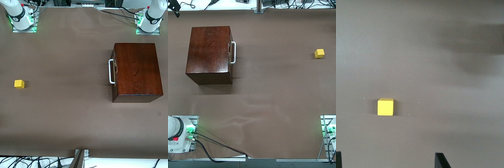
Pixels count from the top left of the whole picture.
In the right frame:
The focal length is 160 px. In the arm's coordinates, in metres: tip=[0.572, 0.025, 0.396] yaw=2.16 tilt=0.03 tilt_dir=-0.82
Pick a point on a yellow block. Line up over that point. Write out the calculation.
Yellow block: at (385, 106)
Going straight down, the gripper lands at: (400, 102)
Offset right in the picture: about -0.045 m
Offset up in the picture: about -0.007 m
Picture right, in the arm's axes = (cos(yaw), sin(yaw)) = (cos(2.16), sin(2.16)) = (-0.556, 0.831)
Picture up, in the arm's axes = (-sin(yaw), cos(yaw)) = (-0.831, -0.556)
Move = offset right * picture right + offset up * picture up = -0.045 * (-0.556, 0.831) + (-0.007) * (-0.831, -0.556) = (0.031, -0.034) m
New position = tip + move = (0.572, 0.025) + (0.031, -0.034) = (0.603, -0.009) m
Distance to move = sqrt(0.031^2 + (-0.034)^2) = 0.046 m
Lined up before the move (within 0.02 m)? 0.046 >= 0.02, so no
